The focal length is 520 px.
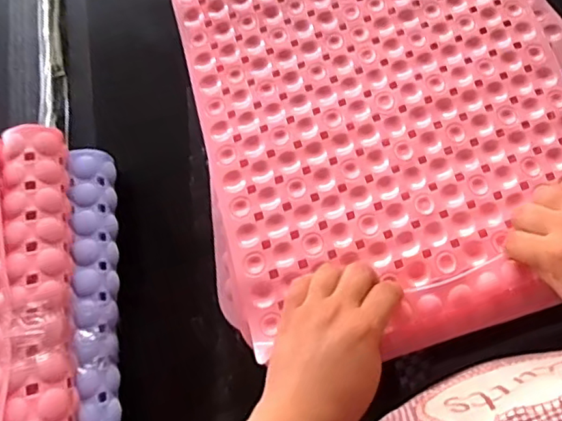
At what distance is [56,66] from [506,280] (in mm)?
555

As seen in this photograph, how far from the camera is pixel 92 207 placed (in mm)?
543

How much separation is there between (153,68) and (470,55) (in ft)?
1.367

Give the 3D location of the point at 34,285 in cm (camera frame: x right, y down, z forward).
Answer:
(-18.8, 5.6, 47.8)

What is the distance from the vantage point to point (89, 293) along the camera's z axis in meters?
0.522

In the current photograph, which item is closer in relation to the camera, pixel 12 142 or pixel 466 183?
pixel 466 183

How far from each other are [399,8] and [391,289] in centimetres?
30.6

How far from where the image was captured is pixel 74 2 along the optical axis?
2.240 ft

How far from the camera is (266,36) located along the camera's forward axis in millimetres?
559

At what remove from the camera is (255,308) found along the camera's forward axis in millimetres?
493

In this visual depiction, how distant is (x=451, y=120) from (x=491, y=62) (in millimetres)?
79

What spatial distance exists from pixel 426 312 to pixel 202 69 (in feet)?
1.107

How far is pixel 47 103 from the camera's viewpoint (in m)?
0.650

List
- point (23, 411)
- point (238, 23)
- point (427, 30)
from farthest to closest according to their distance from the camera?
point (238, 23), point (427, 30), point (23, 411)

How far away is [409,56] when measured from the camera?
513mm

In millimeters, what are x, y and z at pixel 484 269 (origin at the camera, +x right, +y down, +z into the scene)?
(181, 52, 445)

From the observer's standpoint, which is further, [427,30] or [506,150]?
[427,30]

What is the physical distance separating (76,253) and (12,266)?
0.056m

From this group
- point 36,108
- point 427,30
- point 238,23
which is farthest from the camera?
point 36,108

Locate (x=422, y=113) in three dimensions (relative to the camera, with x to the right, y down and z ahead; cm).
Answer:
(14.1, -9.6, 49.3)

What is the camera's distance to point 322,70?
533 mm

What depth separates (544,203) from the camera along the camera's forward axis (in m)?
0.385

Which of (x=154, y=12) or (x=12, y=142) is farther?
(x=154, y=12)
